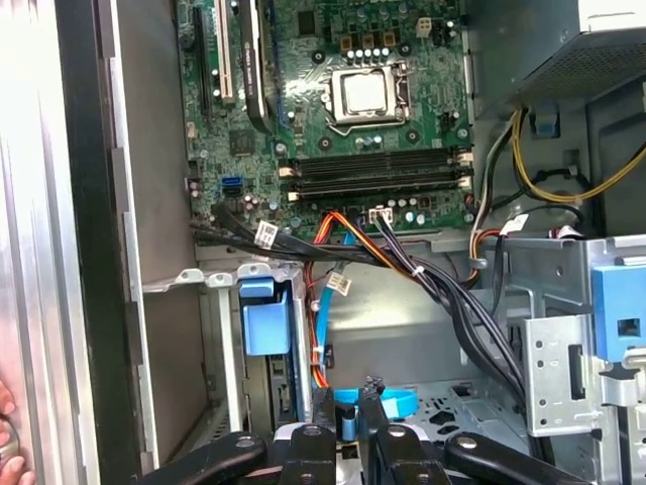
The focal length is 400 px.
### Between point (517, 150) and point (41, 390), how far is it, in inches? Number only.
18.6

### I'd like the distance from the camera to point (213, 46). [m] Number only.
0.341

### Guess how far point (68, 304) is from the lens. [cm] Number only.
36.7

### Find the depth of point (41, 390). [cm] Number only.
36.9

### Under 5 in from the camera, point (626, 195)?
no

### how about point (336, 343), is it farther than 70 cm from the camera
no

